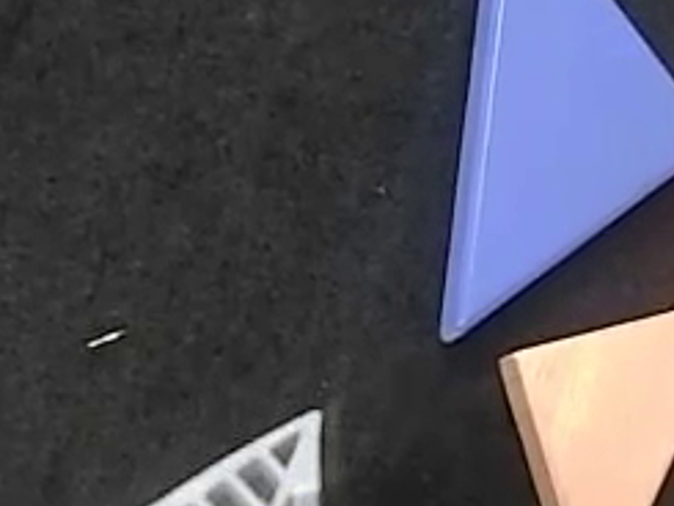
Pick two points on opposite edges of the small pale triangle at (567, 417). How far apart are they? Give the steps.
True size ≈ 2.3 cm
Edges: (504, 389), (667, 462)
Size in the image = sqrt((667 - 504)^2 + (462 - 389)^2) = 179 px
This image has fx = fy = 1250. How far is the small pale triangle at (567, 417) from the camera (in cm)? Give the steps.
Distance = focal length * true size / size in the image = 1250 * 2.3 / 179 = 16.1 cm
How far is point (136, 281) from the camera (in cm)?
15.7
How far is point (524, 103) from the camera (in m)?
0.164
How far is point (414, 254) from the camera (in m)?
0.166
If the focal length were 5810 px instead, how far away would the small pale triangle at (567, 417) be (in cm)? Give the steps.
Distance = focal length * true size / size in the image = 5810 * 2.3 / 179 = 74.7 cm
